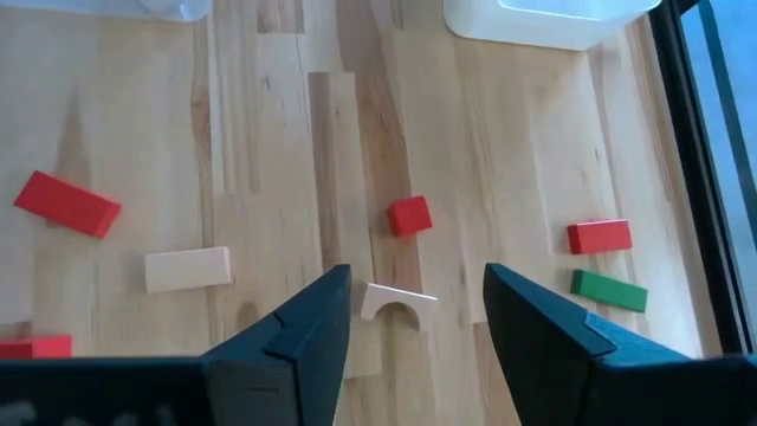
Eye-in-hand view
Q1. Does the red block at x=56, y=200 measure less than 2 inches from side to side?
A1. yes

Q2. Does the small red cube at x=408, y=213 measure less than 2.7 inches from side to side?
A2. yes

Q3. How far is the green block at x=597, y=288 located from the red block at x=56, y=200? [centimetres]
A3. Somewhere around 47.4 centimetres.

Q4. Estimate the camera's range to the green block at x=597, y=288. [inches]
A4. 14.7 inches, roughly.

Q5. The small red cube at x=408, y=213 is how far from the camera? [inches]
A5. The small red cube at x=408, y=213 sits about 13.0 inches away.

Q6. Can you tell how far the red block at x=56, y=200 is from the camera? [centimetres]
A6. It's 29.1 centimetres away.

